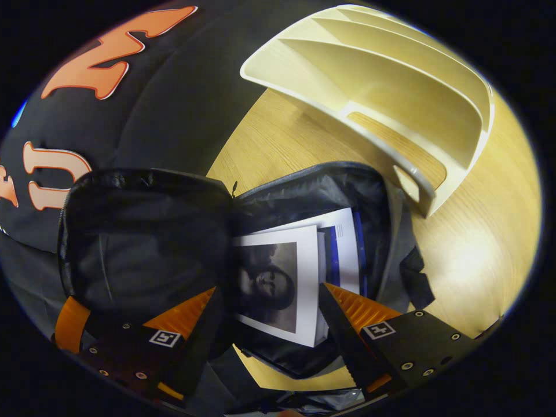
range to the spot at pixel (249, 163): 43 centimeters.
the spot at pixel (256, 123) observed depth: 45 centimeters.
camera-nearest of the spot at pixel (110, 152) and the spot at pixel (343, 154): The spot at pixel (343, 154).
